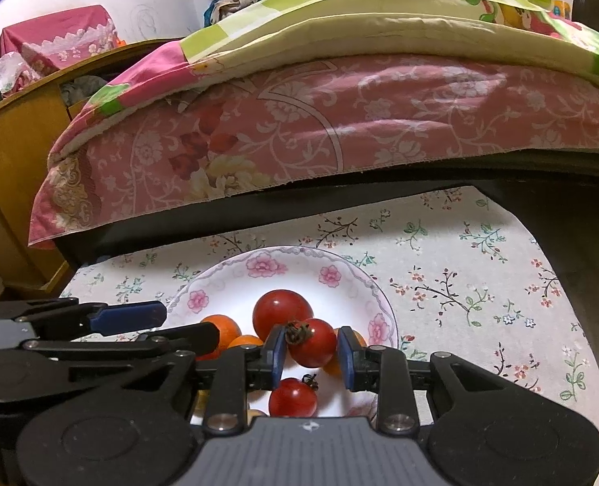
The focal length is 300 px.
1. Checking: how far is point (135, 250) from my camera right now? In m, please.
0.374 m
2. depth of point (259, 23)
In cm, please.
24.0 cm
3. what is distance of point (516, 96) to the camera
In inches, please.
8.0 in
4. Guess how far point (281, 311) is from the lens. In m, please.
0.190 m
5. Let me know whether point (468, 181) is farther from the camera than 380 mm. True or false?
False
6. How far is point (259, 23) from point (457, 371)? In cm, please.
32.0 cm
